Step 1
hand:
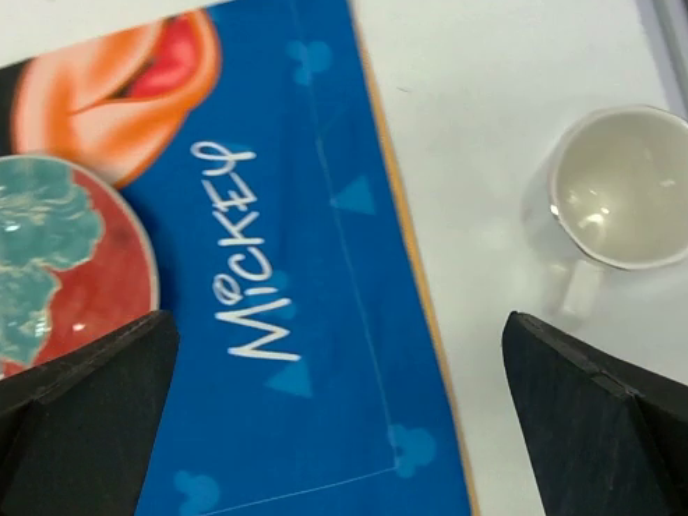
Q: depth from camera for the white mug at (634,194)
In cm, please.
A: 31.2
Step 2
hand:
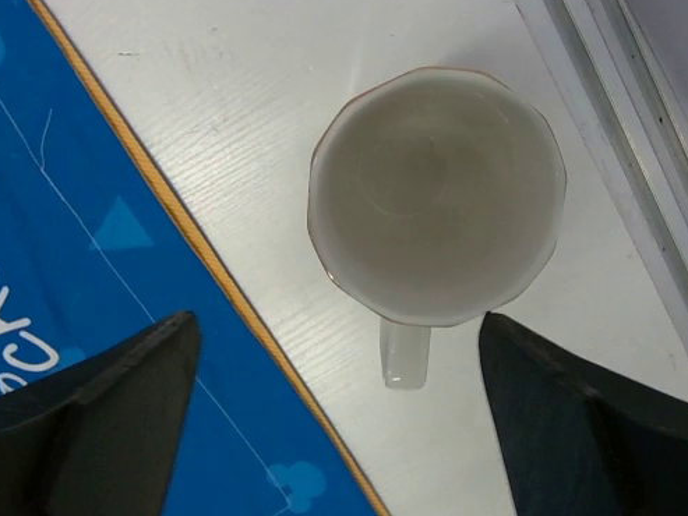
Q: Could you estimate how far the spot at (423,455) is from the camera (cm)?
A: 32.1
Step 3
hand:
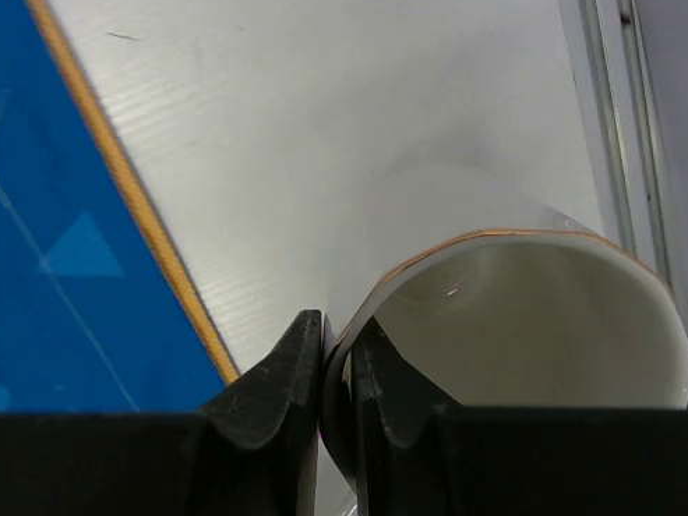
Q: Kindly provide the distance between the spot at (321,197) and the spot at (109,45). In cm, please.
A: 10.4
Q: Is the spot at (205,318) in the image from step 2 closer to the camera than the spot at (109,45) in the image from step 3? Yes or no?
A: No.
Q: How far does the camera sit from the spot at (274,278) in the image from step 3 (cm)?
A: 25.0
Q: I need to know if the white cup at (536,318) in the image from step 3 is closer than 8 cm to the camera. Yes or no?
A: No.
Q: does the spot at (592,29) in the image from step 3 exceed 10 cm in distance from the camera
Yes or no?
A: Yes.
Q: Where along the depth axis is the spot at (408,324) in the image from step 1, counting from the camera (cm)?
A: 38.1
